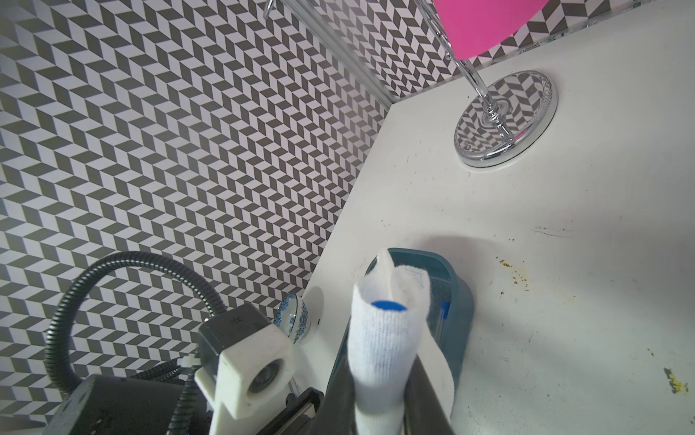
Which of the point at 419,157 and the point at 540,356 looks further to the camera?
the point at 419,157

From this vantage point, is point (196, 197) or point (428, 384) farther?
point (196, 197)

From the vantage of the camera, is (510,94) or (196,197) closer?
(510,94)

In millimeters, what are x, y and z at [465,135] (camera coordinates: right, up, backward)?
(168, 141, -401)

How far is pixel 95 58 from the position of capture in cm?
42.0

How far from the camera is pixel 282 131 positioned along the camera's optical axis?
60.5cm

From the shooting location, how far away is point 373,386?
6.9 centimetres

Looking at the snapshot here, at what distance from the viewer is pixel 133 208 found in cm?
47.6

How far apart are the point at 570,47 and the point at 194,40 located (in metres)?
0.66

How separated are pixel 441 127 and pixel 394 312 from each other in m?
0.49

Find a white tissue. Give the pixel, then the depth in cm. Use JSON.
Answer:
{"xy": [379, 338], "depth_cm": 6.5}

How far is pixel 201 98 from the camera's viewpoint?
0.51m

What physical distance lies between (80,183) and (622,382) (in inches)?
30.31

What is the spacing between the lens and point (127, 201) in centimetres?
47.1

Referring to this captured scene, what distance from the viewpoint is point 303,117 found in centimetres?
62.7

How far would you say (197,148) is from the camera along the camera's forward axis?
0.52 metres

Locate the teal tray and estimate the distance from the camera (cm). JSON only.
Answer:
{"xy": [460, 301], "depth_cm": 27.3}

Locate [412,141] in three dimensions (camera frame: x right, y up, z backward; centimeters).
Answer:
(11.0, 17.9, -54.6)

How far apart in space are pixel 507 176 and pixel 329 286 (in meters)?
0.39
